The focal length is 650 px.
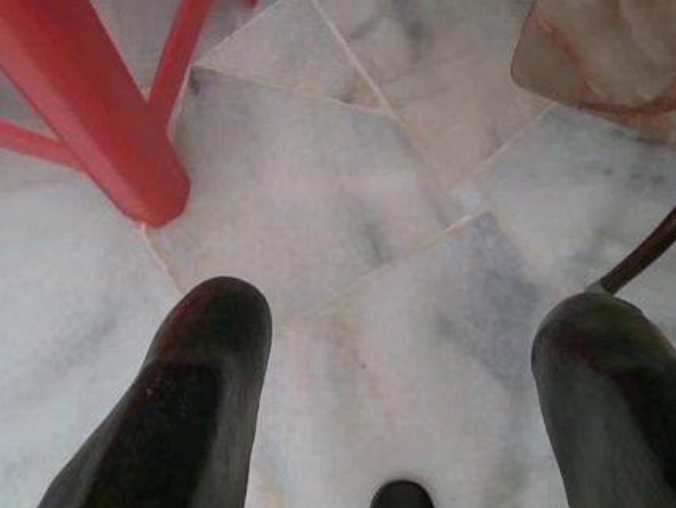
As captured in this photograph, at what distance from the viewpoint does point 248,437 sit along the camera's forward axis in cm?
9.1

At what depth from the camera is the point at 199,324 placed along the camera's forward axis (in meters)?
0.086

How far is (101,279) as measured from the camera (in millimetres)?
694

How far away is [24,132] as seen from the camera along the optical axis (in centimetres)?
59.3

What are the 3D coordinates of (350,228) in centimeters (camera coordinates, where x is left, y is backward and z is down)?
(-1.4, -70.9, -2.8)

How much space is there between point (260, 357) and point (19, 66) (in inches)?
17.67

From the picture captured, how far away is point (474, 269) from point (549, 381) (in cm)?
61.1

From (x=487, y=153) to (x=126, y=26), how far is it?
0.447m

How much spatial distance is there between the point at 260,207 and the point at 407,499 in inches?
13.58

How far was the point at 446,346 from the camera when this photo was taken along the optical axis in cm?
67.2

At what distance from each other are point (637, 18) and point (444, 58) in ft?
1.278

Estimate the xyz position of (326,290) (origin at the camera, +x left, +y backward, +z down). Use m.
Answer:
(0.012, -0.690, 0.040)

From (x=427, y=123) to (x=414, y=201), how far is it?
3.81 inches

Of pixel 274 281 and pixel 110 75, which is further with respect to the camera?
pixel 274 281

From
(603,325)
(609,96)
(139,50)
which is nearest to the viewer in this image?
(603,325)

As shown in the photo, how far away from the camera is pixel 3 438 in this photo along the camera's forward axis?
0.653 m

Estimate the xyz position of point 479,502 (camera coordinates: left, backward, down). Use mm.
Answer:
(-143, -630, 251)

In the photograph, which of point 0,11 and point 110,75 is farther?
point 110,75

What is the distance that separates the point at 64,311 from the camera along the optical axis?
0.686 metres

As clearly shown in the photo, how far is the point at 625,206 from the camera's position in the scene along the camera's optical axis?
71.5 cm

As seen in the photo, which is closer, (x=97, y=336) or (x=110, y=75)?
(x=110, y=75)

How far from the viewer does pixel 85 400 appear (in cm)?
66.0

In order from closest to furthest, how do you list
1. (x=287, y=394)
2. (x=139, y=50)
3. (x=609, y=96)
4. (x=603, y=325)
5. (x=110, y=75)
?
1. (x=603, y=325)
2. (x=609, y=96)
3. (x=110, y=75)
4. (x=287, y=394)
5. (x=139, y=50)
